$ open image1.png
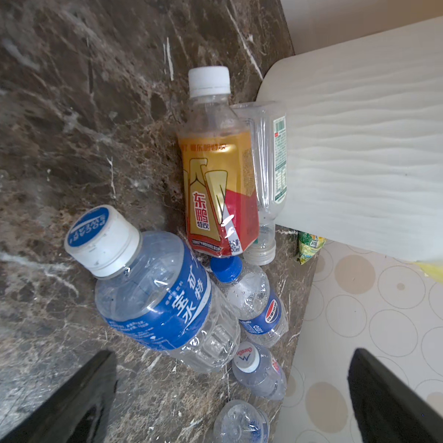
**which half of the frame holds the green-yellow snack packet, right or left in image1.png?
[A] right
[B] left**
A

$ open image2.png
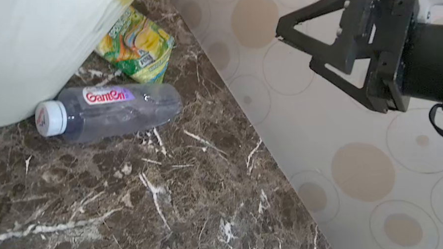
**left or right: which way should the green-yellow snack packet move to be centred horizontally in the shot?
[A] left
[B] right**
B

